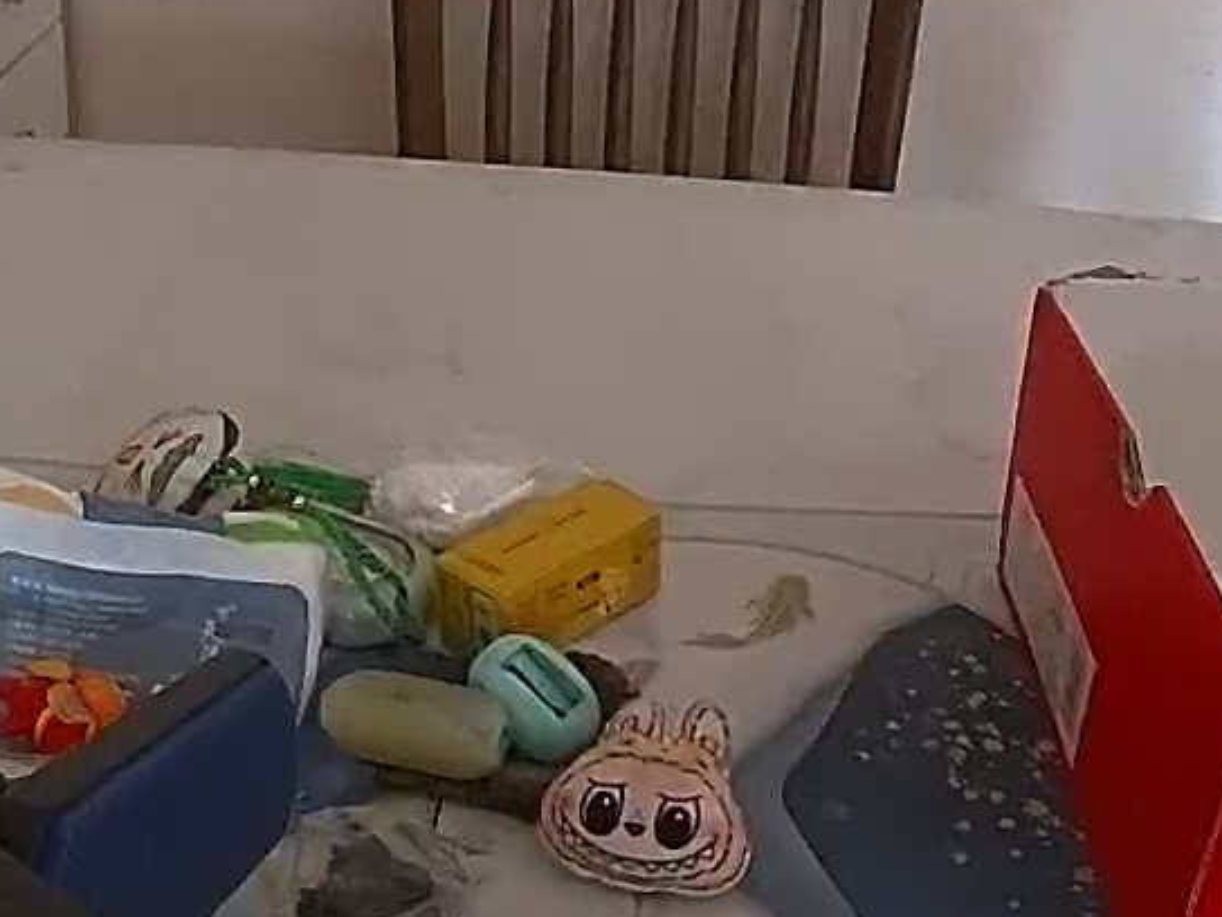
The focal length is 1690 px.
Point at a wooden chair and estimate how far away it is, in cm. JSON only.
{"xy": [657, 23], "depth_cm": 145.7}
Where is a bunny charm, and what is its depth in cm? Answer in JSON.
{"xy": [650, 801], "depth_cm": 41.1}
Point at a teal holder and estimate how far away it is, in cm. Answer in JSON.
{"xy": [535, 693], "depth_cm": 45.5}
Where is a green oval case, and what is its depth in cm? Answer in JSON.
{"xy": [407, 729], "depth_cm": 42.9}
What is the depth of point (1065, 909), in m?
0.421
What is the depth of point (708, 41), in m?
1.460
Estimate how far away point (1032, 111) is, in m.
1.581
